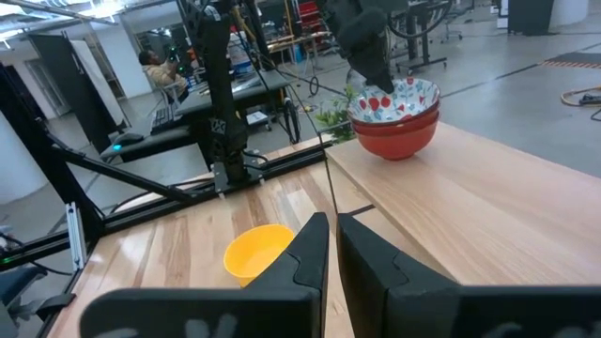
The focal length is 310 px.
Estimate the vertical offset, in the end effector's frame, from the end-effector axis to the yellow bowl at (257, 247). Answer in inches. down by 9.8 inches
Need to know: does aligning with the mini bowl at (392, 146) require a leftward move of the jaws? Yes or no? no
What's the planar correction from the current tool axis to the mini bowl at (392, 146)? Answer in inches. right by 4.2 inches; down by 2.2 inches
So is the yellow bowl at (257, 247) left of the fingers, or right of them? left
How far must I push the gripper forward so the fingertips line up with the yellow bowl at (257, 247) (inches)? approximately 13.6 inches
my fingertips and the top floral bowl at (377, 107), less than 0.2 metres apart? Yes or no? no
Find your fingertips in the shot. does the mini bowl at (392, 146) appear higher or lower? higher
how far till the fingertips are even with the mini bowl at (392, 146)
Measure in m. approximately 0.289 metres
